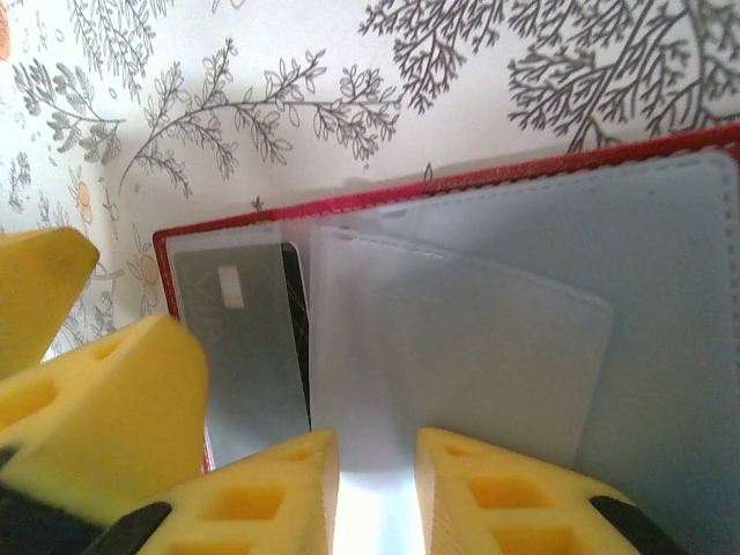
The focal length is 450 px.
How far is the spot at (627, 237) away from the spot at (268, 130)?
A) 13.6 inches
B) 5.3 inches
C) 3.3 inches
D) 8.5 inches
C
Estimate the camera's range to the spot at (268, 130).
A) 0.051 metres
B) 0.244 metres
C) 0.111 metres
C
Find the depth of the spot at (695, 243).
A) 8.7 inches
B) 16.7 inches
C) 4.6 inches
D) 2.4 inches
D
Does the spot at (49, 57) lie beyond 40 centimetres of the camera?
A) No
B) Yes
A
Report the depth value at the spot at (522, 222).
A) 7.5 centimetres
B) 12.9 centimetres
A
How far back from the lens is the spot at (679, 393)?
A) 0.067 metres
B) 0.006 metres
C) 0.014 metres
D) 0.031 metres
A
